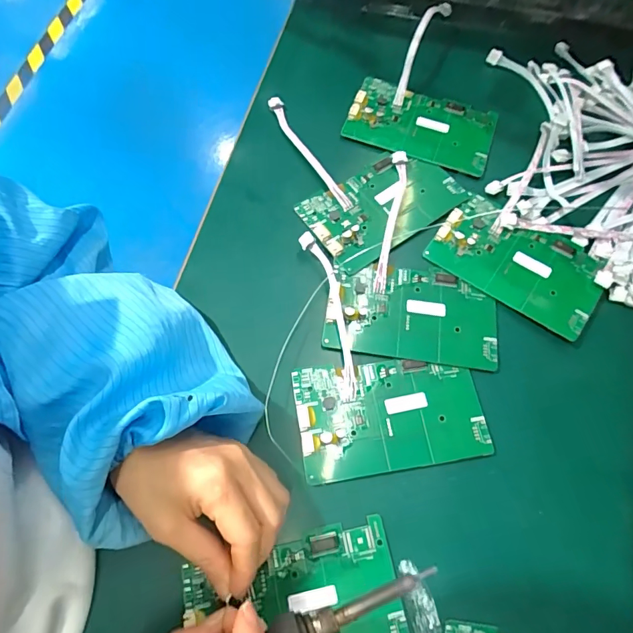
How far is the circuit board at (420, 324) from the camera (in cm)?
34.1
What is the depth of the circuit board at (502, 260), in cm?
35.7
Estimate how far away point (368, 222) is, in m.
0.371
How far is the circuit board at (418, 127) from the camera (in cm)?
40.7
